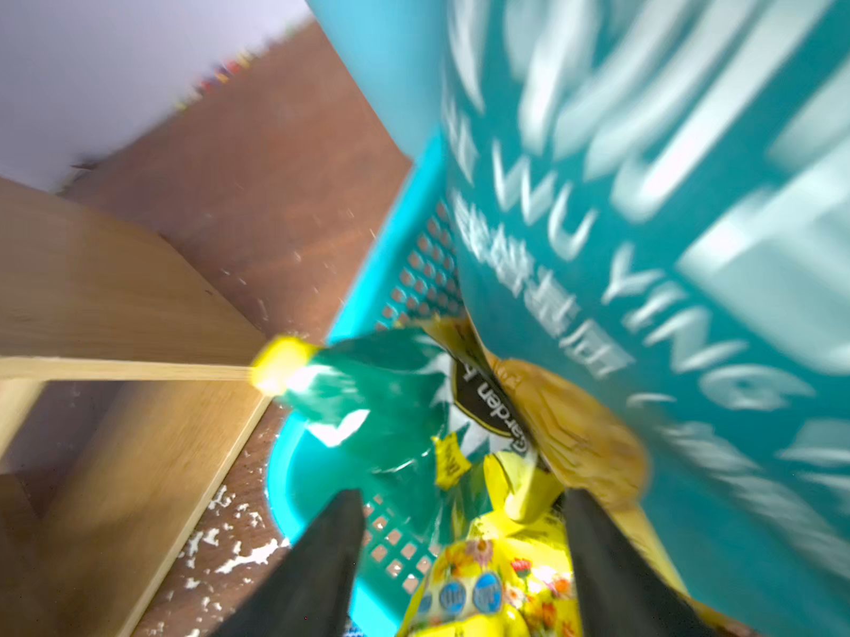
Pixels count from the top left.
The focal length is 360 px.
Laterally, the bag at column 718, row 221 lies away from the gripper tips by 3 cm to the right.
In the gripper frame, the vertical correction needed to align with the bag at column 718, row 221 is 8 cm up.
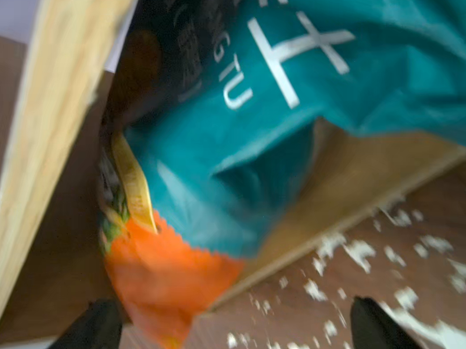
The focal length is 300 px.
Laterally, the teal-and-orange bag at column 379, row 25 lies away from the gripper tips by 4 cm to the right.
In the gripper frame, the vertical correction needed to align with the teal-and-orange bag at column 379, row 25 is 8 cm up.
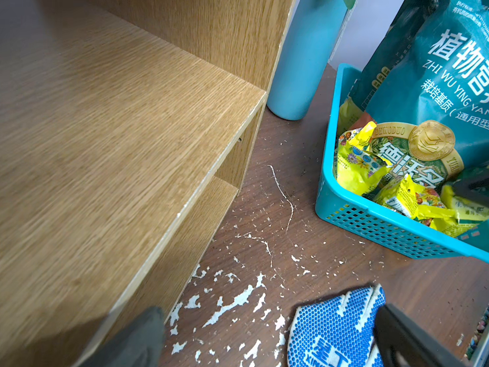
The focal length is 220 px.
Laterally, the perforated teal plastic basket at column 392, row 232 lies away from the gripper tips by 18 cm to the right.
